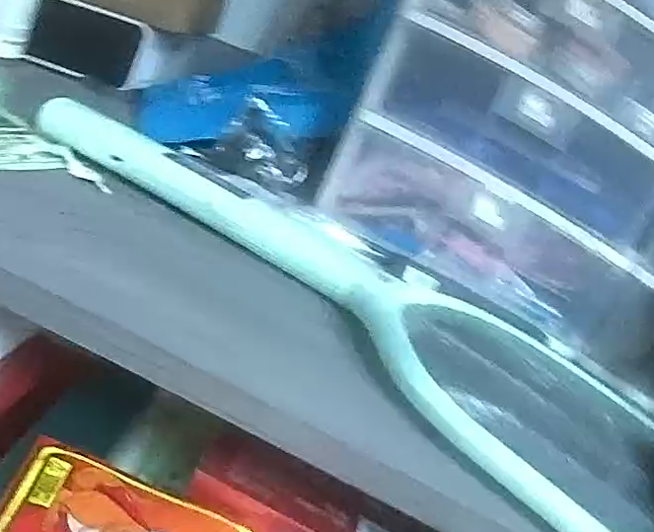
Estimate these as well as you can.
- Need the farther of the point at [19, 471] and the point at [230, 323] from the camera.
- the point at [230, 323]
- Depth reading at the point at [184, 530]?
- 11.3 inches
- Give me the range from the camera to the point at [383, 244].
- 21.7 inches
- Which sits in front relative to the camera, the point at [4, 447] or the point at [175, 113]?
- the point at [4, 447]
- Length of the straight line joining the point at [230, 323] and the point at [175, 113]?
- 12.2 inches
